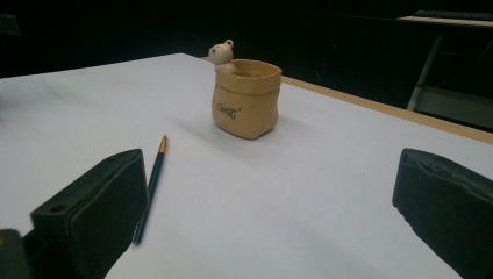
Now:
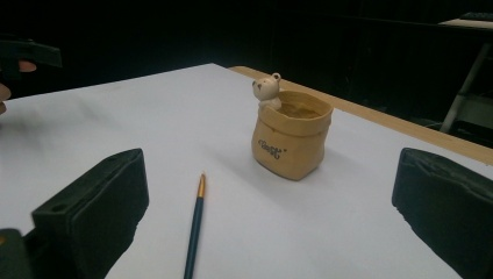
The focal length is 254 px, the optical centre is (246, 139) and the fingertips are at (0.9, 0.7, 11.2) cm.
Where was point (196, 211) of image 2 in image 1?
[156, 163]
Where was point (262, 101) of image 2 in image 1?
[217, 66]
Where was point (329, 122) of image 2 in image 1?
[279, 83]
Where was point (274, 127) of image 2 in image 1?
[229, 88]
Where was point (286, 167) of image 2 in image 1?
[242, 127]
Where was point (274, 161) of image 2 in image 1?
[231, 121]
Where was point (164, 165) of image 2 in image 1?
[129, 132]
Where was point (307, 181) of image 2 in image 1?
[263, 140]
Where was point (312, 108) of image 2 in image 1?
[265, 75]
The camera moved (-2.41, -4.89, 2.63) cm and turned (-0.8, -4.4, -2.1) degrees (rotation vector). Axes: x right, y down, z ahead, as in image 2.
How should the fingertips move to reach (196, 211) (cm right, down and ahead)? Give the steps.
In image 1: (156, 163)
Lens distortion: small
Without the rotation = (156, 163) rotated by (0.8, 4.4, 2.1) degrees = (177, 156)
Shift in y = 156 - 211 = -55 px
Pixels from centre = 156 - 139 = 17 px
Depth = (focal length * move down - pixels from centre * move ahead) / shift = (254 * (-4.89) - 17 * 2.63) / (-55) = (-1242.06 - 44.71) / (-55) = -1286.77 / (-55) = 23.4 cm
Right of the camera = (x - centre x) * depth / focal length = (196 - 246) * 23.4 / 254 = -4.6 cm
Down from the camera = (y - centre y) * depth / focal length = (211 - 139) * 23.4 / 254 = 6.6 cm
Offset = (right, down, depth) - fingertips = (-4.6, 6.6, 23.4) - (0.9, 0.7, 11.2) = (-5.5, 5.9, 12.2) cm
Between the fingers? no
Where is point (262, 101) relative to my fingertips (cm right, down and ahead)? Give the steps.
In image 1: (217, 66)
Lens distortion: small
Without the rotation = (217, 66) rotated by (0.8, 4.4, 2.1) degrees = (239, 62)
Shift in y = 62 - 101 = -39 px
Pixels from centre = 62 - 139 = -77 px
Depth = (focal length * move down - pixels from centre * move ahead) / shift = (254 * (-4.89) - (-77) * 2.63) / (-39) = (-1242.06 - (-202.51)) / (-39) = -1039.55 / (-39) = 26.7 cm
Right of the camera = (x - centre x) * depth / focal length = (262 - 246) * 26.7 / 254 = 1.7 cm
Down from the camera = (y - centre y) * depth / focal length = (101 - 139) * 26.7 / 254 = -4.0 cm
Offset = (right, down, depth) - fingertips = (1.7, -4.0, 26.7) - (0.9, 0.7, 11.2) = (0.8, -4.7, 15.5) cm
Between the fingers? no
